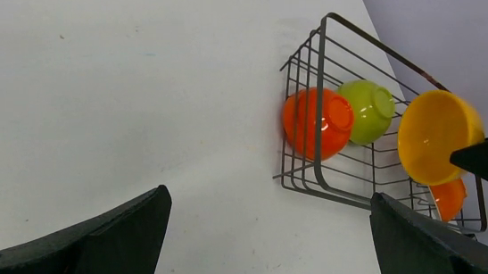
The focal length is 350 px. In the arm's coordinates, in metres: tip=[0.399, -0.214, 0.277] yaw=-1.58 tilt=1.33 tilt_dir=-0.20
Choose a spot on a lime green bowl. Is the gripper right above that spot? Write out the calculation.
Lime green bowl: at (370, 100)
Spot straight below the gripper: (117, 250)
Error right in the image ≈ 0.305 m
Error up in the image ≈ 0.243 m
Image right, in the arm's axes = (cos(yaw), sin(yaw)) = (cos(-1.58), sin(-1.58)) = (-0.009, -1.000)
Image up, in the arm's axes = (-sin(yaw), cos(yaw)) = (1.000, -0.009)
Move = error right · image right + error up · image up = 0.305 · (-0.009, -1.000) + 0.243 · (1.000, -0.009) = (0.240, -0.307) m
Target = tip + move = (0.399, -0.214) + (0.240, -0.307) = (0.639, -0.521) m
Length of the move = √(0.240² + (-0.307)²) = 0.390 m
Lined up (within 0.02 m)? 0.390 ≥ 0.02, so no
